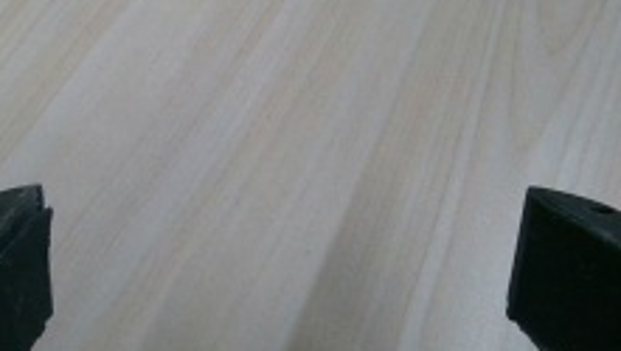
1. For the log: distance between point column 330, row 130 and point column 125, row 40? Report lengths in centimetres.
6 cm
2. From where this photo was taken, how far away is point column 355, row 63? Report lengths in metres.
Depth: 0.18 m.
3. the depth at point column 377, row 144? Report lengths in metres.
0.17 m from the camera.
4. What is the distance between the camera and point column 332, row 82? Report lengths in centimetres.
It's 18 cm away.
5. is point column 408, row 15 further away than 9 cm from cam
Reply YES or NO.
YES
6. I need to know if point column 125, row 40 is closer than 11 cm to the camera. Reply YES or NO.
NO
